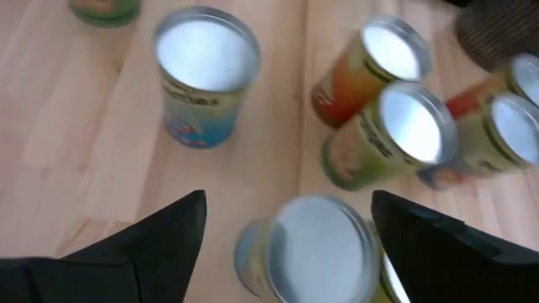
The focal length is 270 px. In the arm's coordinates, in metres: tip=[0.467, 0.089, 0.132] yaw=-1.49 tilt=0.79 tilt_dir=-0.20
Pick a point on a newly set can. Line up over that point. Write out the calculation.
Newly set can: pixel (397, 139)
Where the gripper would land: (236, 236)
Error right in the picture ≈ 0.097 m
Error up in the picture ≈ 0.060 m
Picture right, in the arm's axes = (cos(yaw), sin(yaw)) = (cos(-1.49), sin(-1.49)) = (0.081, -0.997)
Picture up, in the arm's axes = (-sin(yaw), cos(yaw)) = (0.997, 0.081)
Move = error right · picture right + error up · picture up = 0.097 · (0.081, -0.997) + 0.060 · (0.997, 0.081) = (0.068, -0.092) m
Target = tip + move = (0.467, 0.089) + (0.068, -0.092) = (0.535, -0.003) m
Length of the move = √(0.068² + (-0.092)²) = 0.114 m
Lined up before moving (within 0.02 m)? 0.114 ≥ 0.02, so no
